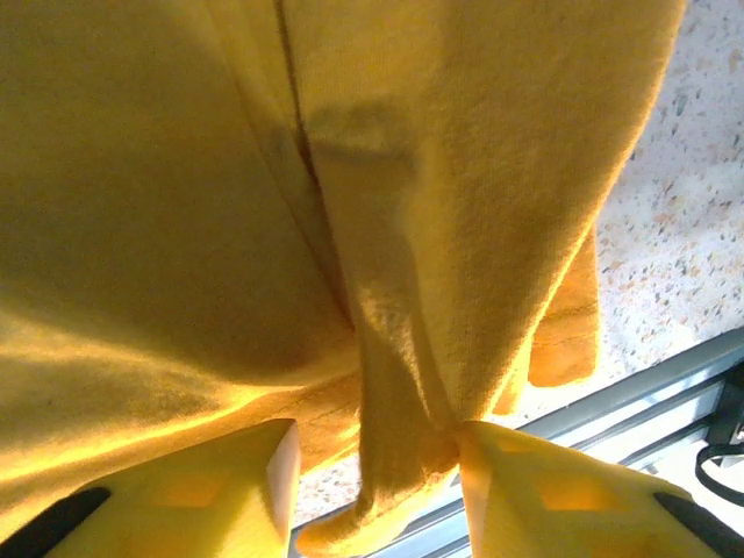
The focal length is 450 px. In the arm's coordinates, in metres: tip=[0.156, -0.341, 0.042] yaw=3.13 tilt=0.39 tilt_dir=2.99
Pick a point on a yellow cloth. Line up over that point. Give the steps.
Yellow cloth: at (298, 209)
Where the gripper would land: (378, 444)
Offset right in the picture ≈ -0.008 m
Offset up in the picture ≈ 0.044 m
Picture right, in the arm's axes = (cos(yaw), sin(yaw)) = (cos(3.13), sin(3.13)) = (-1.000, 0.012)
Picture up, in the arm's axes = (-sin(yaw), cos(yaw)) = (-0.012, -1.000)
Move = offset right × picture right + offset up × picture up = -0.008 × (-1.000, 0.012) + 0.044 × (-0.012, -1.000) = (0.007, -0.044) m
New position = tip + move = (0.156, -0.341) + (0.007, -0.044) = (0.163, -0.385) m
Length of the move = √(0.007² + (-0.044)²) = 0.045 m
Already lined up (within 0.02 m)? 0.045 ≥ 0.02, so no
